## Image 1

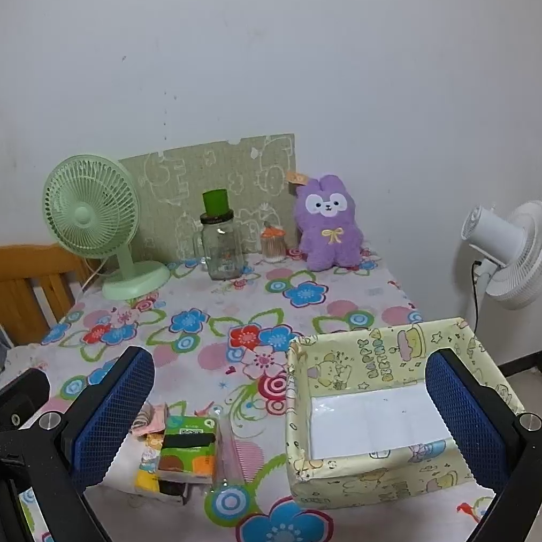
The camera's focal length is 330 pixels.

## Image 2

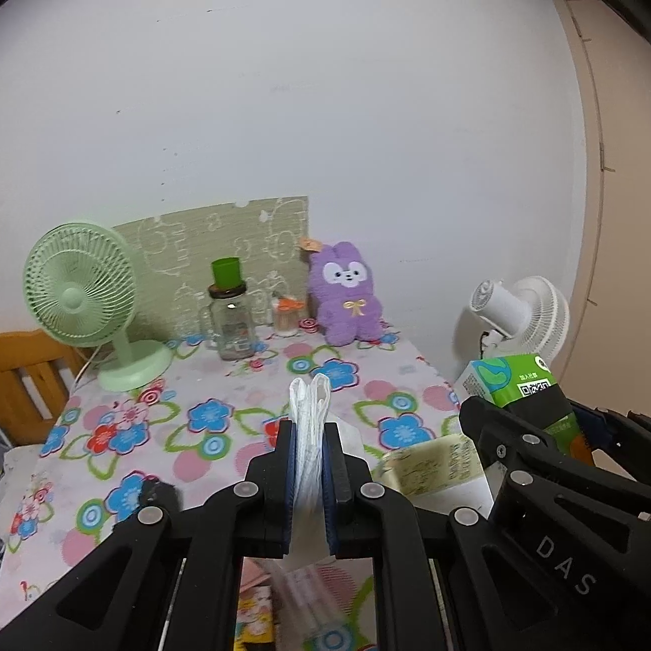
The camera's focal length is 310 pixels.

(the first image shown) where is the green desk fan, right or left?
left
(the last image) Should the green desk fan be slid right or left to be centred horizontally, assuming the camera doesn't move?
right
